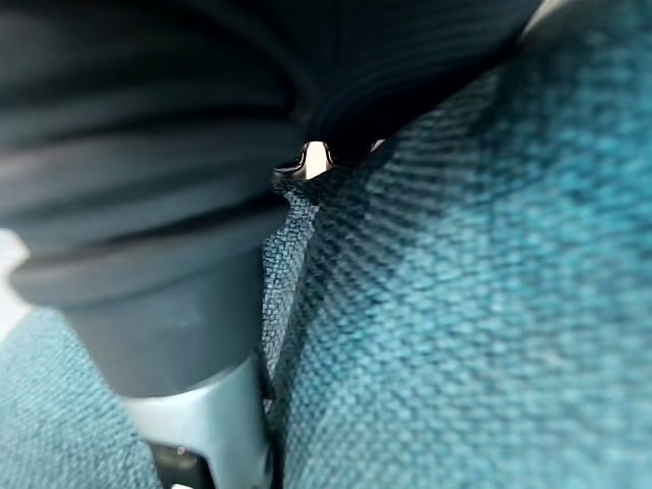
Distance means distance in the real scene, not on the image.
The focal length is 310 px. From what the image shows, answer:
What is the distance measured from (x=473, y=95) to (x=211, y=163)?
5.4 cm

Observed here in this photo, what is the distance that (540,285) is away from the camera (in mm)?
49

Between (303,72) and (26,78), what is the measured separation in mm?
38

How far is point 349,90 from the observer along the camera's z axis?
0.063 m

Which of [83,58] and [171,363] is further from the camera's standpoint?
[171,363]

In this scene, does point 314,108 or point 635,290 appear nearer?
point 635,290

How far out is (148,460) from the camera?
0.083 m

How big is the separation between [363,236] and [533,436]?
48 millimetres

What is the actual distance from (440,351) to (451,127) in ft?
0.151

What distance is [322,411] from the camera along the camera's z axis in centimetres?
7.2

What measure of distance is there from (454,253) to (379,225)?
0.019 metres

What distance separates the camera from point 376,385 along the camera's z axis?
0.065 meters

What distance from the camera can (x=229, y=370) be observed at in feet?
0.224

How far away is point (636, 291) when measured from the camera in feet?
0.131

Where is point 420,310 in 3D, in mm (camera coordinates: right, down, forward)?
(21, 11, 63)

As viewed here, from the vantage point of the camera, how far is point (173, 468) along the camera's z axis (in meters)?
0.071

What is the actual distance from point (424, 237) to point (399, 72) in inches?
1.34

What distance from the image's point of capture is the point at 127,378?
6.3 cm

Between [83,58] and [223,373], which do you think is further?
[223,373]

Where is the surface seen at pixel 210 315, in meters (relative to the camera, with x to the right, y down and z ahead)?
(-0.021, 0.011, 0.061)

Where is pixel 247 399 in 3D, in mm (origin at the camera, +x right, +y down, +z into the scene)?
(-17, 33, 72)
